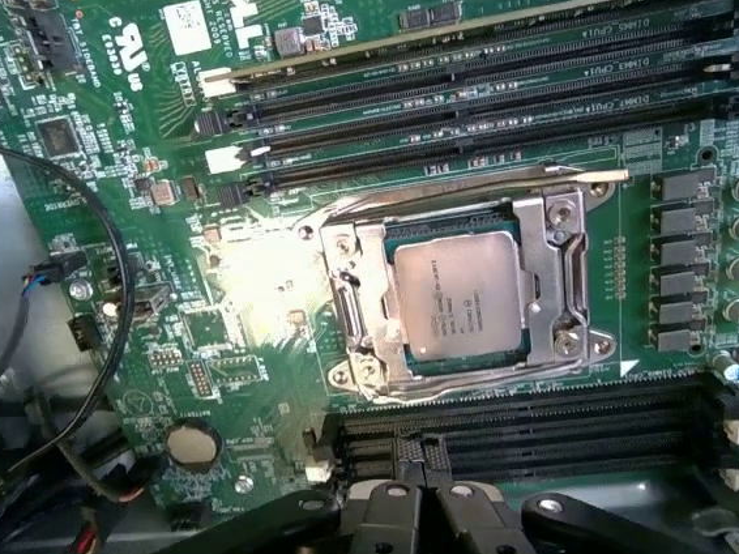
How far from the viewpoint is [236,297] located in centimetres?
18.5

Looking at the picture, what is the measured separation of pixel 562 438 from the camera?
7.47 inches

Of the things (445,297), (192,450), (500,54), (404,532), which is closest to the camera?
(404,532)

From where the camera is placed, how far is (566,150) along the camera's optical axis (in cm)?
15.6

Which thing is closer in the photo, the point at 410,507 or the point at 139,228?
the point at 410,507

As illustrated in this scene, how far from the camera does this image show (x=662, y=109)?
0.148 m

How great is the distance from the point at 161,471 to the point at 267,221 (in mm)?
119

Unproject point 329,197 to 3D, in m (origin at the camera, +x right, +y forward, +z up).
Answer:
(-0.013, 0.169, 0.026)

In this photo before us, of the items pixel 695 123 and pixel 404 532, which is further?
pixel 695 123

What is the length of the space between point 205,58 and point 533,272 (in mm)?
121

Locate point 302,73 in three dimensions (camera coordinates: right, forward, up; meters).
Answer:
(-0.019, 0.151, 0.059)

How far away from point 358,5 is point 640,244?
0.114 m

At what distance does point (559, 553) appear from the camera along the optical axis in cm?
9.2

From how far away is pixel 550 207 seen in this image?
0.517ft

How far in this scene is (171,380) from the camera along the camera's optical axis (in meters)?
0.201

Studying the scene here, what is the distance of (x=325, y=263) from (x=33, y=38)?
10.7 centimetres

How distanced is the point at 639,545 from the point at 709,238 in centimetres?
11.7

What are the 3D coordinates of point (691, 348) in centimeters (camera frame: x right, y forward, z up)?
(11.3, 17.6, -2.5)

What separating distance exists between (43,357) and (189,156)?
0.122 metres

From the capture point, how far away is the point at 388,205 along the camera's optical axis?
0.166m

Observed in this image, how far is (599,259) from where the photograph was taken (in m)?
0.168

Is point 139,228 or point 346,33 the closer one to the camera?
point 346,33

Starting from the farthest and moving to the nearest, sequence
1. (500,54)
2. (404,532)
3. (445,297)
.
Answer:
1. (445,297)
2. (500,54)
3. (404,532)
